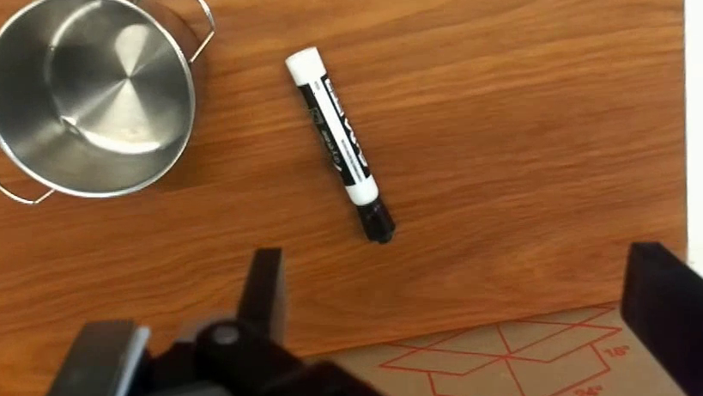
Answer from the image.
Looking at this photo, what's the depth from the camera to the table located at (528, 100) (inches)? I'd say 14.5 in.
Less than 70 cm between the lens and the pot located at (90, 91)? yes
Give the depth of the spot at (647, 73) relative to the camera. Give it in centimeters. Depth: 36.6 cm.
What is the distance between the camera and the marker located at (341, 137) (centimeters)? Somewhere near 35.0 cm.
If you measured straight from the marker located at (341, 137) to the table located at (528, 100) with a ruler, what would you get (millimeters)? Close to 112 mm.
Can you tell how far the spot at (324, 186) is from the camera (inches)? About 14.9 in from the camera.
